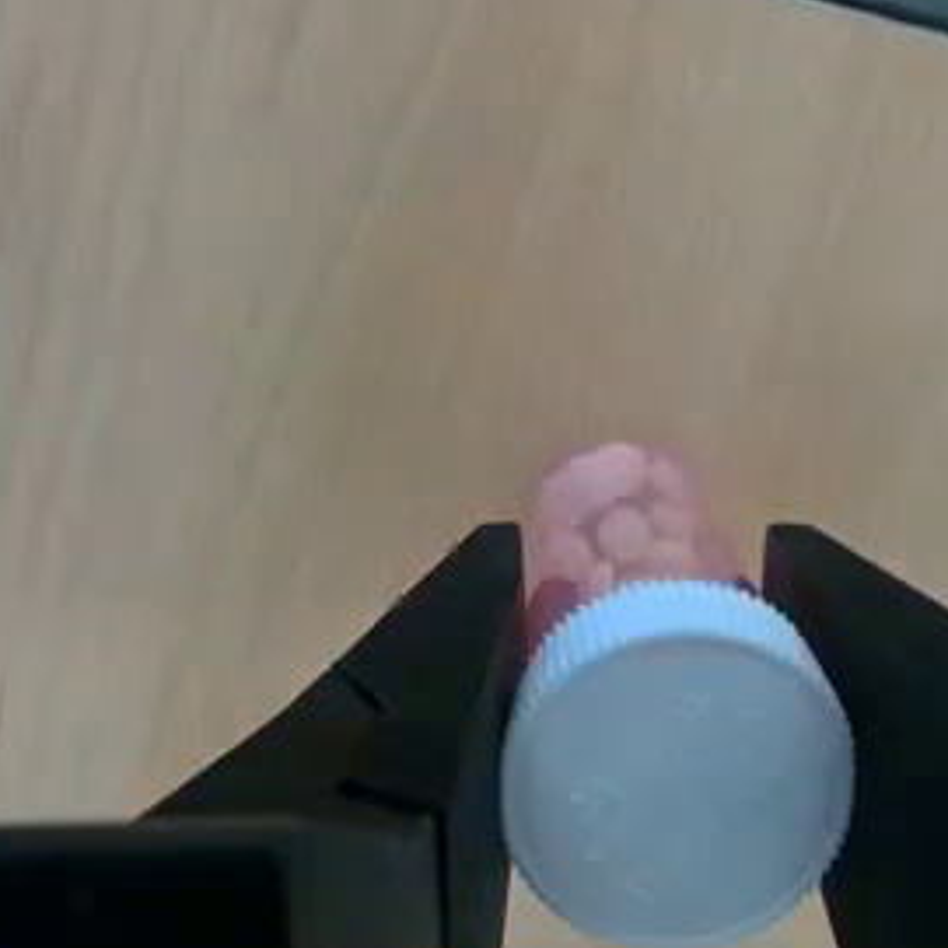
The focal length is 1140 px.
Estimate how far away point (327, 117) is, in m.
0.136
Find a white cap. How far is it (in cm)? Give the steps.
Position in the image: (676, 771)
Endpoints: (678, 582), (678, 946)
Apparent size = 946 - 582 = 364 px
Physical size: about 2.6 cm
Depth = focal length * physical size / apparent size = 1140 * 2.6 / 364 = 8.1 cm
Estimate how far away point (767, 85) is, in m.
0.134
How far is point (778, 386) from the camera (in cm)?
13.9
